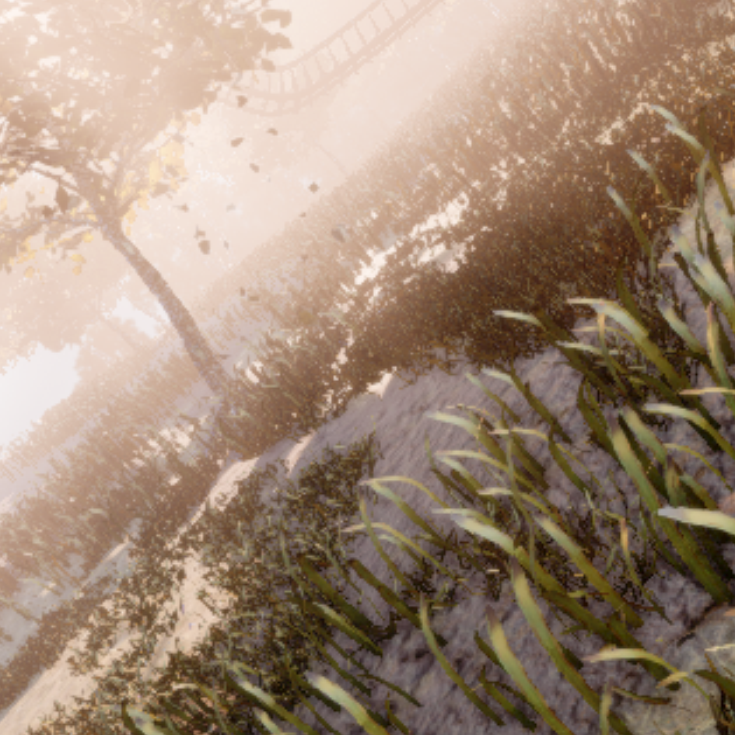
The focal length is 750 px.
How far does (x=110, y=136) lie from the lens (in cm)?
1702

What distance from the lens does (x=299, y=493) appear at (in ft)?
34.6

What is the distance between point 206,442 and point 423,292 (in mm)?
8610

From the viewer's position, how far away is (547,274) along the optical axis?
9261 mm

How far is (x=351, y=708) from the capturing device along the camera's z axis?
3932mm

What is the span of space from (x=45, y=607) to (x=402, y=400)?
12.4 m

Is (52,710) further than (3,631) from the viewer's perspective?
No

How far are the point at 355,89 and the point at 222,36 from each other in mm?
66987

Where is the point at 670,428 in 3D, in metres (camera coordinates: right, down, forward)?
(2.16, 0.45, 5.11)

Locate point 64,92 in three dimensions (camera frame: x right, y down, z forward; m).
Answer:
(-5.76, -5.16, 15.84)

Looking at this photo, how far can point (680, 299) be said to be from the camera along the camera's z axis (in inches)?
265

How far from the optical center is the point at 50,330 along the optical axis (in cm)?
4886

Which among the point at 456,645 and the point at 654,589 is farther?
the point at 456,645

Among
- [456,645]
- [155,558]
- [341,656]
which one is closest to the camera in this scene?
[456,645]

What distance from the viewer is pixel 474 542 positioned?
5646 mm

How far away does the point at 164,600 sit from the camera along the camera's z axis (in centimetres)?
1222

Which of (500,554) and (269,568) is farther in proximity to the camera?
(269,568)

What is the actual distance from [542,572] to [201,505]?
12761mm

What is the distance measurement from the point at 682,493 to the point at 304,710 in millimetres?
3978

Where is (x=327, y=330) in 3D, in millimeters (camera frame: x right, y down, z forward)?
(-958, -844, 19890)

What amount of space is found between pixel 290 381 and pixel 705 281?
13.1 m

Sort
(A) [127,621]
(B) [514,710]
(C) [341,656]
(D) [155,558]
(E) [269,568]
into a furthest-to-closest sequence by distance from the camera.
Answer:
(D) [155,558]
(A) [127,621]
(E) [269,568]
(C) [341,656]
(B) [514,710]

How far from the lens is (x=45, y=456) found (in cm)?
4285
